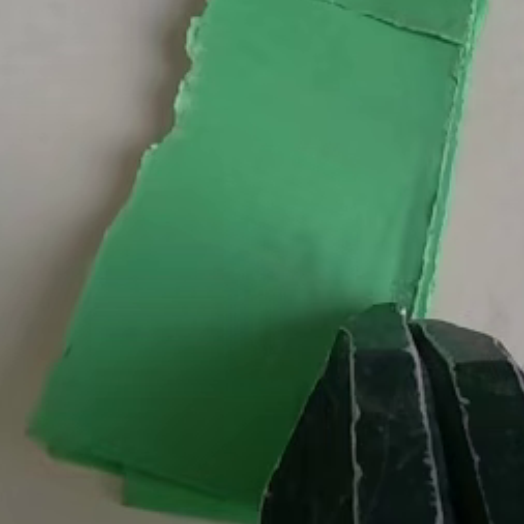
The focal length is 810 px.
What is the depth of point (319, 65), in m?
0.119
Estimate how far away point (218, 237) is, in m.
0.109
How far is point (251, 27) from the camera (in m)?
0.119
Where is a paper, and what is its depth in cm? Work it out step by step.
Location: (284, 210)
Endpoints: (179, 95), (443, 204)
Size in pixels = √((443 − 179)² + (204 − 95)²) = 286 px
Actual size ≈ 4.0 cm
Distance = focal length × actual size / size in pixels = 810 × 4.0 / 286 = 11.3 cm
